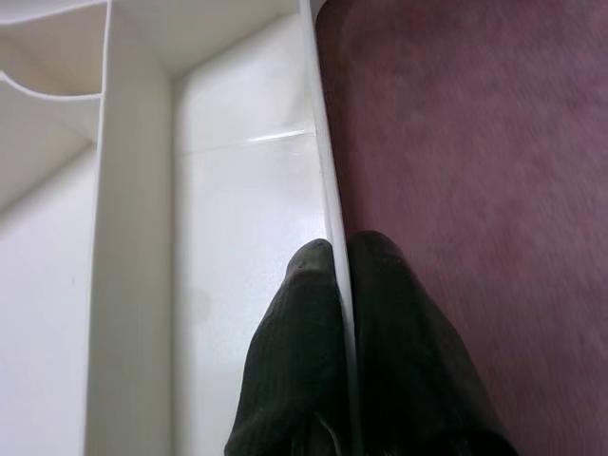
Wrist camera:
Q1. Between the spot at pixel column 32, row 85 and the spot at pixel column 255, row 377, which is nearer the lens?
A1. spot at pixel column 255, row 377

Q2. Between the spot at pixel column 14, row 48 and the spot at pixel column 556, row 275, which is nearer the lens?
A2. spot at pixel column 556, row 275

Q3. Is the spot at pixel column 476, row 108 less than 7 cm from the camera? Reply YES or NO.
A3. NO

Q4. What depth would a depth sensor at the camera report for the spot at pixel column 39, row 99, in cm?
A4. 17

